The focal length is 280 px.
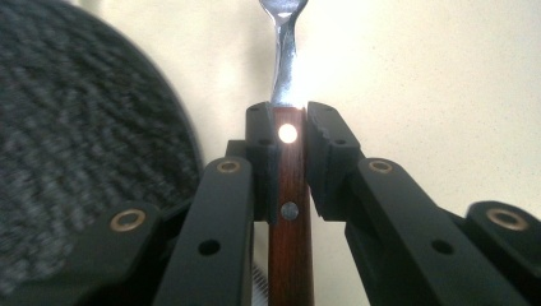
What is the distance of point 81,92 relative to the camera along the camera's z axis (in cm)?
12.5

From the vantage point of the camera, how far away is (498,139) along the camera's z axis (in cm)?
16.7

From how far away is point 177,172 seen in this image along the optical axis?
0.118 m

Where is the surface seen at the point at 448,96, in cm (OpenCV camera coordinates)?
(10.8, -3.5, 16.7)

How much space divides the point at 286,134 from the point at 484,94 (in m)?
0.149

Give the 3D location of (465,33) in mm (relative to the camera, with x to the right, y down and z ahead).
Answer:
(127, -78, 179)

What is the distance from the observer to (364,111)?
15.6 centimetres

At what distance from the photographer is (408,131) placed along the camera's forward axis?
15.8 cm

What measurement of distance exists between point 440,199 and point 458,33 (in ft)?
0.360

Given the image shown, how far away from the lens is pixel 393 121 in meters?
0.158

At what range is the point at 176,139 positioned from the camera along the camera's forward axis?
0.120 meters

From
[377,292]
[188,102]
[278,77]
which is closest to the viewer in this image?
[377,292]

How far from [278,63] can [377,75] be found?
0.261 ft

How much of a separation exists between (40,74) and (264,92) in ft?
0.342

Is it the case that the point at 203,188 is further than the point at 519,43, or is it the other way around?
the point at 519,43

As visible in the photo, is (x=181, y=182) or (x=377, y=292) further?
(x=181, y=182)

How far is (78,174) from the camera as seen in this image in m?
0.121

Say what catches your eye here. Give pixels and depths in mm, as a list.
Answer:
- dark textured disc (77,147): 122 mm
- wooden handle (290,211): 96 mm
